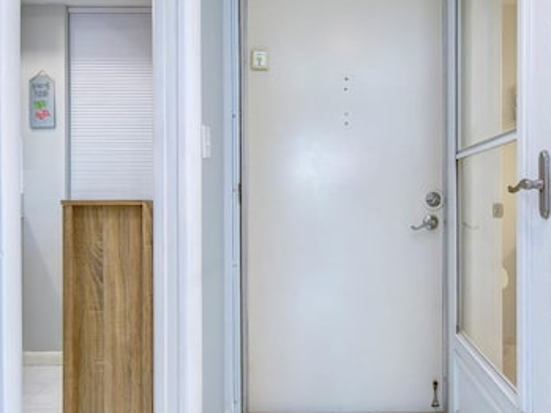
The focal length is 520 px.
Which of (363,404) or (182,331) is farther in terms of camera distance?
(363,404)

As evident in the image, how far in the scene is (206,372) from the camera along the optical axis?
209 centimetres

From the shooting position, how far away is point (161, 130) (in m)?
1.86

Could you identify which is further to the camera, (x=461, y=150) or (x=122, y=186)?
(x=122, y=186)

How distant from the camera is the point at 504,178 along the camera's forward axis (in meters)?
1.50

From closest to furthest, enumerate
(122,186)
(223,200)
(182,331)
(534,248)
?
(534,248) < (182,331) < (223,200) < (122,186)

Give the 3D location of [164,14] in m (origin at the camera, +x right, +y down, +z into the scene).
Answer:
(-0.38, -0.67, 1.84)

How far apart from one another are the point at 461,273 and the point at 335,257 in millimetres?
590

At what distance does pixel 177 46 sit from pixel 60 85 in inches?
72.6

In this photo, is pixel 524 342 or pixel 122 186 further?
pixel 122 186

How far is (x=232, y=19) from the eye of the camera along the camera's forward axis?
2.34 metres

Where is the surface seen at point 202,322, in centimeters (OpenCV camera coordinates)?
(-26, 43, 204)

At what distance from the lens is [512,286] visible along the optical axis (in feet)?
4.73

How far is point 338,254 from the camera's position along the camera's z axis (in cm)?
242

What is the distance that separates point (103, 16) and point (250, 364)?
91.7 inches

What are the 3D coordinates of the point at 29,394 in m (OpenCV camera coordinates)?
(-1.26, 0.98, 2.99)

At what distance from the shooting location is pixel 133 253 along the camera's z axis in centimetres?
191

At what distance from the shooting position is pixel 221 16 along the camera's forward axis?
229 cm

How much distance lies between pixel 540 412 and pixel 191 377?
46.4 inches

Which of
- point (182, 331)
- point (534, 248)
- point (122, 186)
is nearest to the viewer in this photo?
point (534, 248)

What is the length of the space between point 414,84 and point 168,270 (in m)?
1.37

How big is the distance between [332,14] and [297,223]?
0.99m

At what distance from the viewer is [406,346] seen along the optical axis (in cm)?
239
